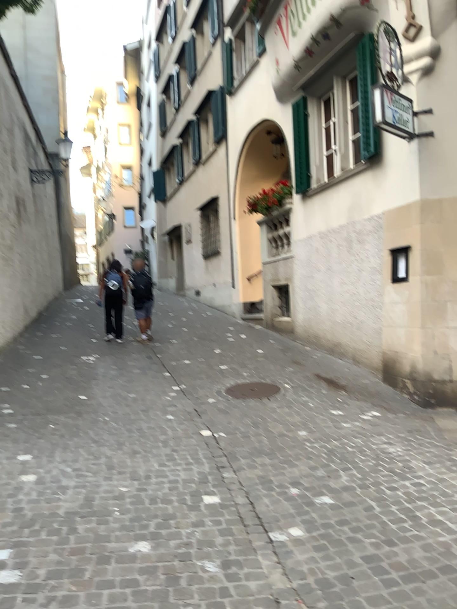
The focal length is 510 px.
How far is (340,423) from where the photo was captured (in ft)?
15.8

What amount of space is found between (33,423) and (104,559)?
263 cm

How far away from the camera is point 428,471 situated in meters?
3.61

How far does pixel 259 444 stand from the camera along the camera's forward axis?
170 inches

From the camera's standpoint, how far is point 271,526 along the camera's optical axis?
292cm

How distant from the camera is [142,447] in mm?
4234

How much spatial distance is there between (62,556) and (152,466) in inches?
51.1

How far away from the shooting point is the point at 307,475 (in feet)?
11.9

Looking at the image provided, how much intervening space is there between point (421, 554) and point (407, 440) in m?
1.87

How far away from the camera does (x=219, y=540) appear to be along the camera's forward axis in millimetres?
2760

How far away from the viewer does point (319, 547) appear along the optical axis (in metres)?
2.66

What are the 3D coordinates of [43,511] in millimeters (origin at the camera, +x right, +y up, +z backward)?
(-1103, -1277, -3020)

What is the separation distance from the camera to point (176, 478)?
142 inches

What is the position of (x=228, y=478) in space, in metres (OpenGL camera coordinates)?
(0.01, -1.29, -3.62)

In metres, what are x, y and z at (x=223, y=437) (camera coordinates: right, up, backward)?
(-0.03, -1.25, -4.52)
